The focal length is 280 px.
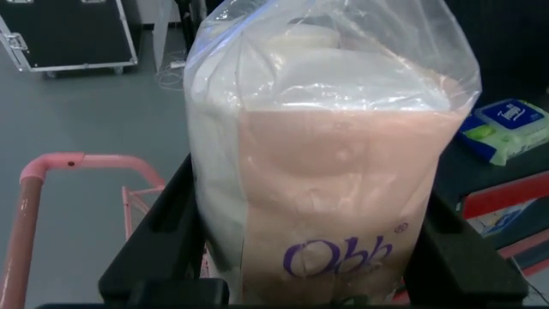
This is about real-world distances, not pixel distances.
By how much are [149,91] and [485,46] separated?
201.3cm

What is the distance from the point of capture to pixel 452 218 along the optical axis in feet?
0.298

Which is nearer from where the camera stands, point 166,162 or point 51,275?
point 51,275

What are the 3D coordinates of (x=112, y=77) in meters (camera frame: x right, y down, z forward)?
(-1.257, -0.619, 2.146)

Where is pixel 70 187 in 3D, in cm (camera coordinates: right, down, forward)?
(-109.1, 15.1, 148.1)

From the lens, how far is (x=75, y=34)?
75.50 inches

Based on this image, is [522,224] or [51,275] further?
[51,275]

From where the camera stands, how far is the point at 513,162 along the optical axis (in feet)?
1.602

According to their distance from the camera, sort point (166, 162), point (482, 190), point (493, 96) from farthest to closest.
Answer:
point (166, 162)
point (493, 96)
point (482, 190)

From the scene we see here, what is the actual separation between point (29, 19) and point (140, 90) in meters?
0.751

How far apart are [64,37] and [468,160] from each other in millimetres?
2427

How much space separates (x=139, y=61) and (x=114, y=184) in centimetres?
126.3

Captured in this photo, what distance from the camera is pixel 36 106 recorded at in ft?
6.102

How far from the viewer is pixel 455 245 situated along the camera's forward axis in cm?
8.2

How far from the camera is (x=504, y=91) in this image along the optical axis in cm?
69.3

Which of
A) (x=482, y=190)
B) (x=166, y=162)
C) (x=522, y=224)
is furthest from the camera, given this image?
(x=166, y=162)

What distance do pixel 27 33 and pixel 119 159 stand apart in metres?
2.022

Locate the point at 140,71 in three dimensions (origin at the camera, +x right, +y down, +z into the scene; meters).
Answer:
(-1.086, -0.690, 2.230)

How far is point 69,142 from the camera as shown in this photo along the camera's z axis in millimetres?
1684

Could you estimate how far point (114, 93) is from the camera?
6.639 ft

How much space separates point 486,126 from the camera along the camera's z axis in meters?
0.488

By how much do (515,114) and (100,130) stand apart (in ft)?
6.534

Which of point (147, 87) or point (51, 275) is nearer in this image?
point (51, 275)
